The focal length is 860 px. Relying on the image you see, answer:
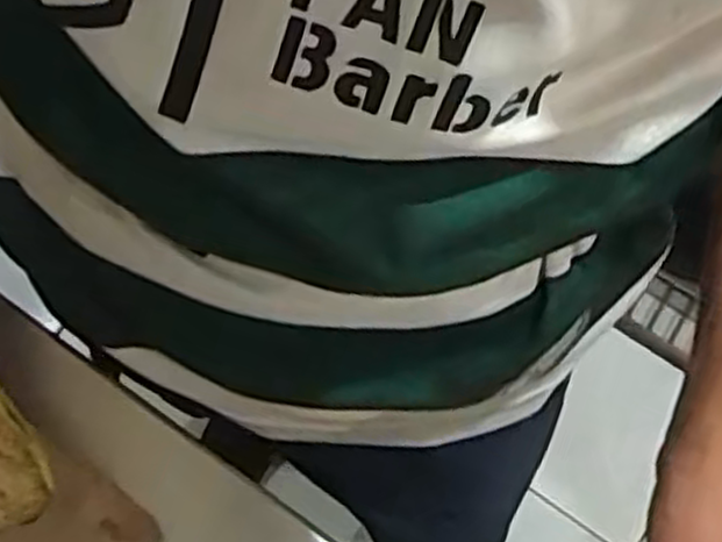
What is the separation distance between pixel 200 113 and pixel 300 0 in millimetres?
43

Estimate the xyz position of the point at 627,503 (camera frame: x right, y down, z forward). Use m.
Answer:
(0.378, 0.329, 1.253)

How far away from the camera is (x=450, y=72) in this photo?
0.223m

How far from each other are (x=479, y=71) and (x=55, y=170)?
0.171 meters

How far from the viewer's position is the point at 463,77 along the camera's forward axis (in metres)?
0.223

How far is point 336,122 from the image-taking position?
9.24 inches

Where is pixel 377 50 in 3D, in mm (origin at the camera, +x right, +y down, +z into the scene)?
(4, -58, 222)

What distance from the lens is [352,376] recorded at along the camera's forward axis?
1.309 feet

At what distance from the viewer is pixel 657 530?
1.175 feet

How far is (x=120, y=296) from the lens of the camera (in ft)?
1.897

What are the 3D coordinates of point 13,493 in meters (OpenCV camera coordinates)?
(-0.149, 0.095, 0.365)

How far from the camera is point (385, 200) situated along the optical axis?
10.69 inches

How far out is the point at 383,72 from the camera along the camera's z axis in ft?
0.740

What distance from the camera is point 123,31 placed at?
0.225m
